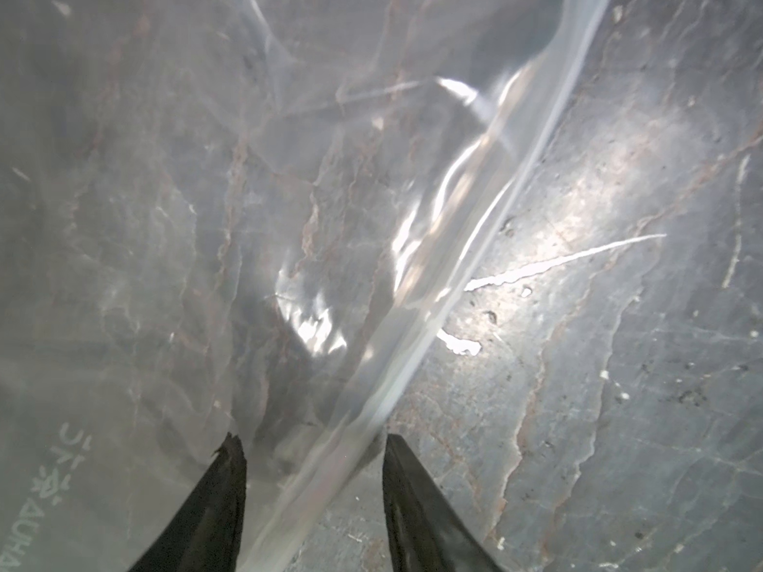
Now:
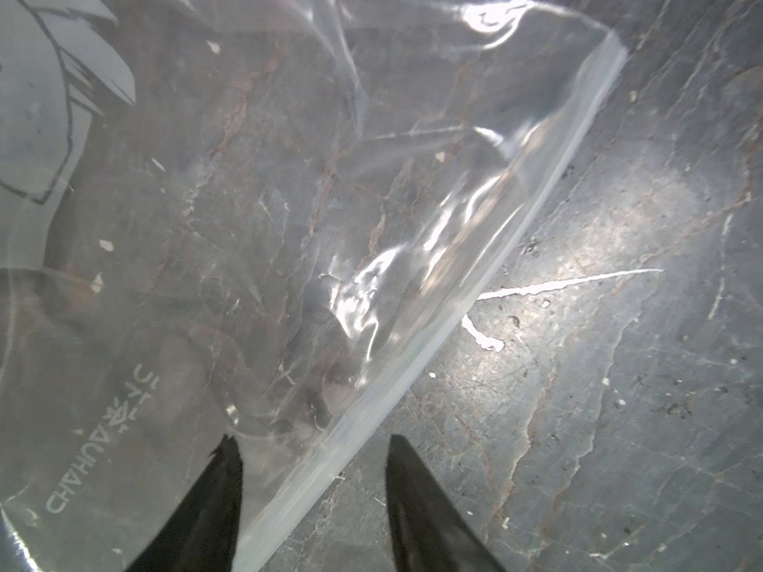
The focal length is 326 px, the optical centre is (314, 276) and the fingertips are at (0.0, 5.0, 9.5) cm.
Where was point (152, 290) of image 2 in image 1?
[44, 331]
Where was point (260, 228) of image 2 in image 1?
[163, 240]
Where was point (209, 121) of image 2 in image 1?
[75, 110]
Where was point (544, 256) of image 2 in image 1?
[519, 234]
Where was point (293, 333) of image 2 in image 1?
[225, 363]
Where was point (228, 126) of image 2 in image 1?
[100, 113]
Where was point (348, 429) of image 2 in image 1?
[318, 467]
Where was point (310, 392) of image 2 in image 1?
[271, 431]
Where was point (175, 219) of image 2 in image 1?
[56, 241]
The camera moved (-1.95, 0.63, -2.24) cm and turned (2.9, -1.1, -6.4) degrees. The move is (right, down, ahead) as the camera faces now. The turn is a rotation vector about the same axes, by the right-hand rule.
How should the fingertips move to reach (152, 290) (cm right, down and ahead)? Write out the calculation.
Same point in image 1: (44, 331)
Lens distortion: small
Without the rotation = (44, 331) rotated by (-2.9, 1.1, 6.4) degrees = (47, 317)
Parallax in x = 47 - 152 = -105 px
Pixels from centre = 47 - 314 = -267 px
Depth = (focal length × move right - pixels from centre × move ahead) / parallax = (326 × (-1.95) - (-267) × (-2.24)) / (-105) = (-635.7 - 598.08) / (-105) = -1233.78 / (-105) = 11.8 cm
Right of the camera = (x - centre x) × depth / focal length = (152 - 314) × 11.8 / 326 = -5.9 cm
Down from the camera = (y - centre y) × depth / focal length = (290 - 276) × 11.8 / 326 = 0.5 cm
From the fingertips = (right, down, depth) - fingertips = (-5.9, 0.5, 11.8) - (0.0, 5.0, 9.5) = (-5.9, -4.5, 2.3) cm
Between the fingers? no
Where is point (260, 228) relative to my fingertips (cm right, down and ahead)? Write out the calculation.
Same point in image 1: (163, 240)
Lens distortion: small
Without the rotation = (163, 240) rotated by (-2.9, 1.1, 6.4) degrees = (175, 241)
Parallax in x = 175 - 260 = -85 px
Pixels from centre = 175 - 314 = -139 px
Depth = (focal length × move right - pixels from centre × move ahead) / parallax = (326 × (-1.95) - (-139) × (-2.24)) / (-85) = (-635.7 - 311.36) / (-85) = -947.06 / (-85) = 11.1 cm
Right of the camera = (x - centre x) × depth / focal length = (260 - 314) × 11.1 / 326 = -1.8 cm
Down from the camera = (y - centre y) × depth / focal length = (228 - 276) × 11.1 / 326 = -1.6 cm
From the fingertips = (right, down, depth) - fingertips = (-1.8, -1.6, 11.1) - (0.0, 5.0, 9.5) = (-1.8, -6.6, 1.6) cm
Between the fingers? no
